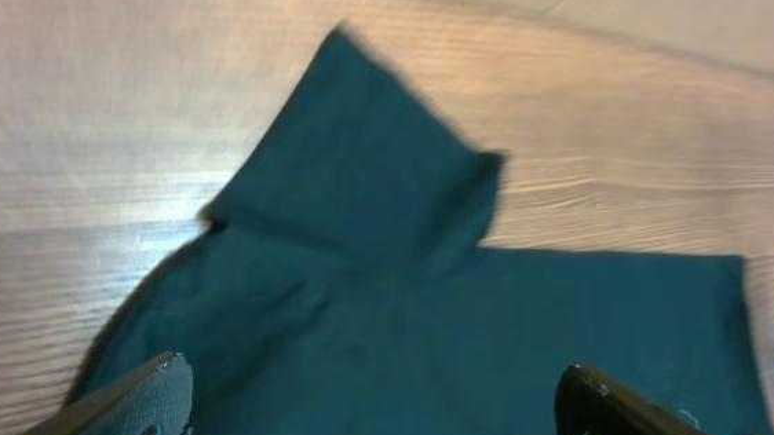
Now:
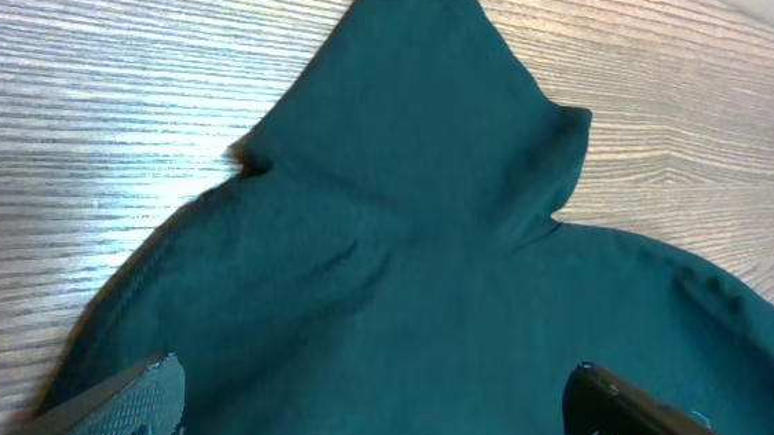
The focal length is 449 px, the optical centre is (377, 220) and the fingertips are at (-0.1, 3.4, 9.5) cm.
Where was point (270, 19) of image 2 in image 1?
[228, 110]
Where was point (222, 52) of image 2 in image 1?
[191, 139]
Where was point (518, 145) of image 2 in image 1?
[445, 187]
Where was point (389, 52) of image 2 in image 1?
[327, 125]
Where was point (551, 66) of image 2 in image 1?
[474, 118]
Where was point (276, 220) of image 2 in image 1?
[237, 265]
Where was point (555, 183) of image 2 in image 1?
[480, 217]
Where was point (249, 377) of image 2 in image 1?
[221, 389]
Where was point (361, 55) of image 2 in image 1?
[303, 129]
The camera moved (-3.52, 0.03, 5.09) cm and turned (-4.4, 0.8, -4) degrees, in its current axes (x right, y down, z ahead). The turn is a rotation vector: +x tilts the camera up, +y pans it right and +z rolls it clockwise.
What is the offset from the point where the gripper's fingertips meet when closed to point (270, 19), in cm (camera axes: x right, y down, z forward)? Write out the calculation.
In image 1: (228, 110)
Lens distortion: small
Without the rotation = (228, 110) rotated by (4.4, -0.8, 4) degrees = (227, 61)
Shift in x = 227 − 270 = -43 px
Pixels from centre = 227 − 377 = -150 px
Depth = (focal length × move right − pixels from centre × move ahead) / shift = (449 × (-3.52) − (-150) × 5.09) / (-43) = (-1580.48 − (-763.5)) / (-43) = -816.98 / (-43) = 19.0 cm
Right of the camera = (x − centre x) × depth / focal length = (270 − 377) × 19.0 / 449 = -4.5 cm
Down from the camera = (y − centre y) × depth / focal length = (19 − 220) × 19.0 / 449 = -8.5 cm
From the fingertips = (right, down, depth) − fingertips = (-4.5, -8.5, 19.0) − (-0.1, 3.4, 9.5) = (-4.4, -11.9, 9.5) cm
Would the fingertips close on that exact spot? no
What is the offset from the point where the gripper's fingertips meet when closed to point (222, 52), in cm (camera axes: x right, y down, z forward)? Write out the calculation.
In image 1: (191, 139)
Lens distortion: small
Without the rotation = (191, 139) rotated by (4.4, -0.8, 4) degrees = (188, 89)
Shift in y = 89 − 52 = 37 px
Pixels from centre = 89 − 220 = -131 px
Depth = (focal length × move down − pixels from centre × move ahead) / shift = (449 × 0.03 − (-131) × 5.09) / 37 = (13.47 − (-666.79)) / 37 = 680.26 / 37 = 18.4 cm
Right of the camera = (x − centre x) × depth / focal length = (222 − 377) × 18.4 / 449 = -6.4 cm
Down from the camera = (y − centre y) × depth / focal length = (52 − 220) × 18.4 / 449 = -6.9 cm
From the fingertips = (right, down, depth) − fingertips = (-6.4, -6.9, 18.4) − (-0.1, 3.4, 9.5) = (-6.3, -10.3, 8.9) cm
Would the fingertips close on that exact spot? no
